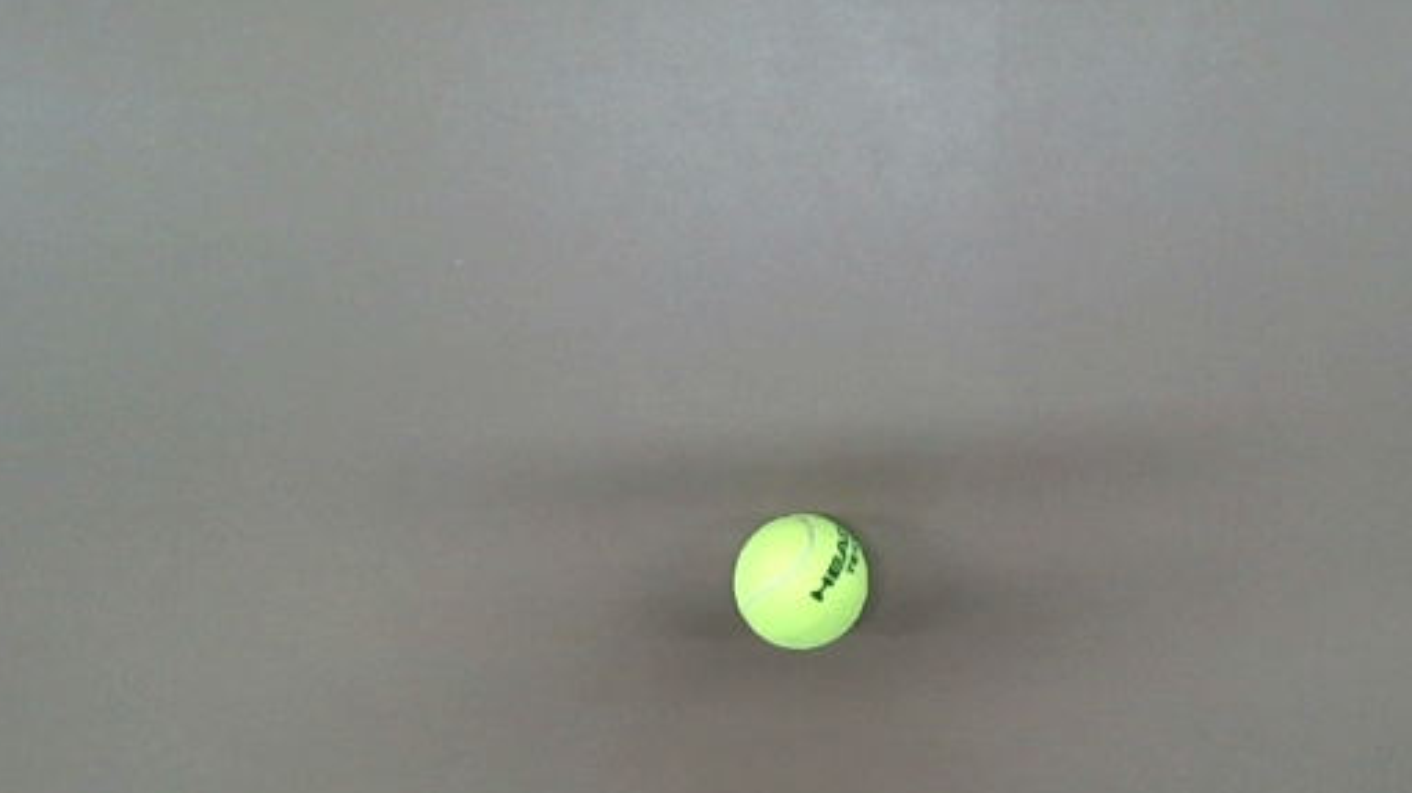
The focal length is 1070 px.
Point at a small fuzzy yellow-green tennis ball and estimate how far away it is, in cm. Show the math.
Position in the image: (802, 562)
Opposite edges: (801, 515), (801, 647)
Apparent size = 647 − 515 = 132 px
True size ≈ 6.1 cm
Depth = focal length × true size ÷ apparent size = 1070 × 6.1 ÷ 132 = 49.4 cm
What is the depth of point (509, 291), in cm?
54.3
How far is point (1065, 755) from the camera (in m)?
0.581
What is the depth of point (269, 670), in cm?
58.8
